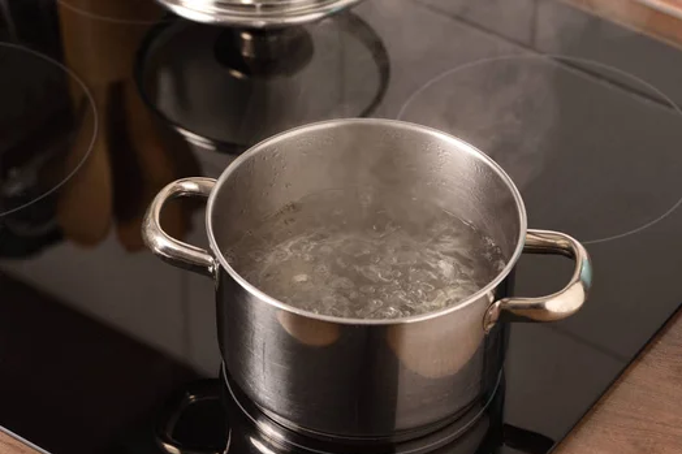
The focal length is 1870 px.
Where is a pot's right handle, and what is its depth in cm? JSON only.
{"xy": [551, 301], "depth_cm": 110.0}
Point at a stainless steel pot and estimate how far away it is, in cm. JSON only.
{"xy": [366, 350], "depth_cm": 107.4}
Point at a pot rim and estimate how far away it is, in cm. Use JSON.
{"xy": [367, 122], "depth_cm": 121.4}
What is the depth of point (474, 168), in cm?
119.9
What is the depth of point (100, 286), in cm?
125.2
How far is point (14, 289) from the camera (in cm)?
124.7
